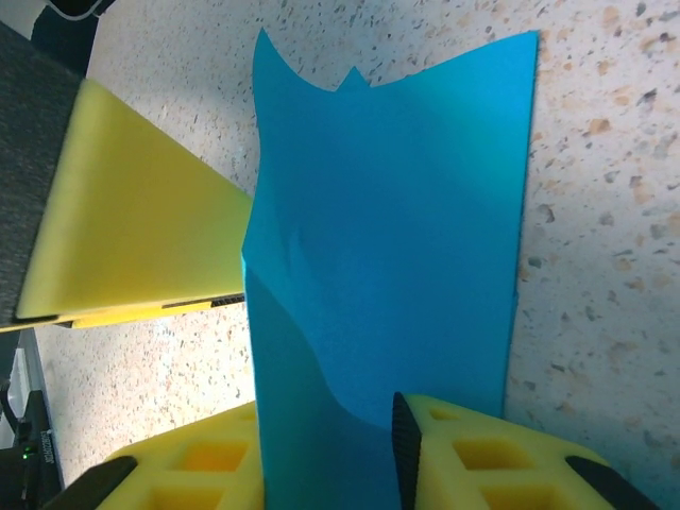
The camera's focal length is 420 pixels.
### Need depth of pixel (515, 268) from the camera. Answer in a sentence.
The camera sees pixel (515, 268) at a depth of 9.0 centimeters.

### Please determine how far apart pixel (542, 271) and the paper at (404, 202) are. Answer in a sentence.
Measured in 3D, the distance from pixel (542, 271) to the paper at (404, 202) is 4.0 centimeters.

### Could you estimate how far the paper at (404, 202) is from the camera? Answer in a sentence.
The range from the camera to the paper at (404, 202) is 11.2 centimeters.

